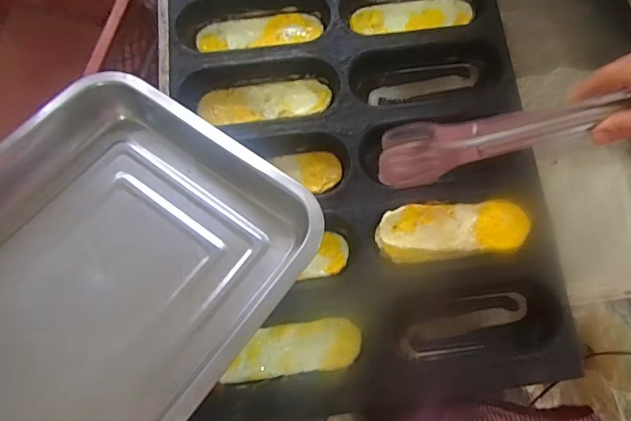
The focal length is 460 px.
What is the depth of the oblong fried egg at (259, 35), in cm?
58.9
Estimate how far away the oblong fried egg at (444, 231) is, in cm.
50.6
